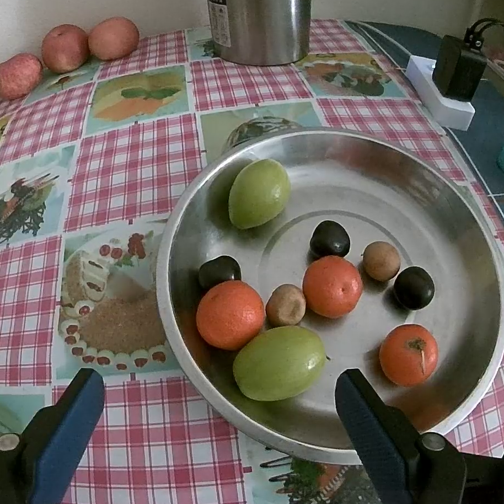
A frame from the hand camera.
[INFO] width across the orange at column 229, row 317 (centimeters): 4.0
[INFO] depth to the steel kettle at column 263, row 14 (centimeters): 28.6
